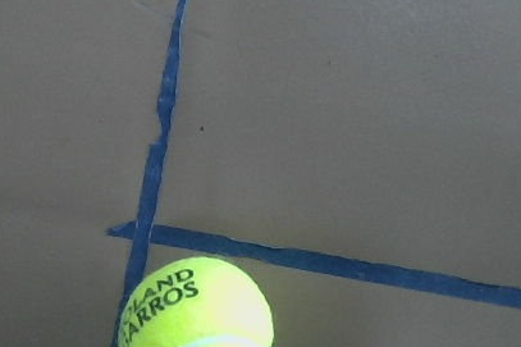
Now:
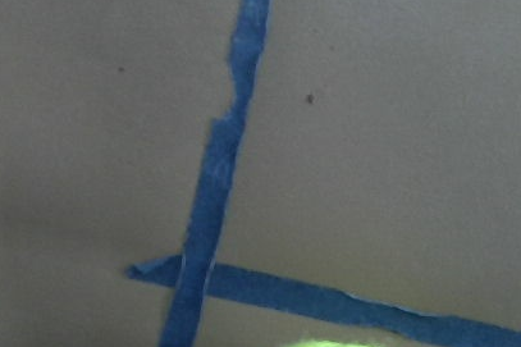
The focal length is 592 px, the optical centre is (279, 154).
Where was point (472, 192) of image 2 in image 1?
[299, 175]
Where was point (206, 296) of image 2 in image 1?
[150, 243]
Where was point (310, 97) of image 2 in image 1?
[202, 128]
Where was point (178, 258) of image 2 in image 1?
[134, 222]
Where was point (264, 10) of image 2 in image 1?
[174, 82]
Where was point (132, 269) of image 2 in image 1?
[110, 230]
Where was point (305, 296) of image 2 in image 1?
[205, 240]
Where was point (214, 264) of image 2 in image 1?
[153, 225]
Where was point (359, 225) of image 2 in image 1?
[234, 198]
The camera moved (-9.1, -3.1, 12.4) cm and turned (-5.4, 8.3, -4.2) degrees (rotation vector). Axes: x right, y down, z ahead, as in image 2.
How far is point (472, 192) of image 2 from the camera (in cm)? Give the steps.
Match in image 1: (299, 175)
Lens distortion: small
Without the rotation = (299, 175) rotated by (5.4, -8.3, 4.2) degrees = (213, 117)
Shift in x = 213 - 472 = -259 px
Pixels from centre = 213 - 279 = -66 px
Depth = (focal length * move right - pixels from centre * move ahead) / shift = (592 * (-9.1) - (-66) * 12.4) / (-259) = (-5387.2 - (-818.4)) / (-259) = -4568.8 / (-259) = 17.6 cm
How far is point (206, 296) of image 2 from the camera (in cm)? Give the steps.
Match in image 1: (150, 243)
Lens distortion: small
Without the rotation = (150, 243) rotated by (5.4, -8.3, 4.2) degrees = (54, 176)
Shift in x = 54 - 206 = -152 px
Pixels from centre = 54 - 279 = -225 px
Depth = (focal length * move right - pixels from centre * move ahead) / shift = (592 * (-9.1) - (-225) * 12.4) / (-152) = (-5387.2 - (-2790)) / (-152) = -2597.2 / (-152) = 17.1 cm
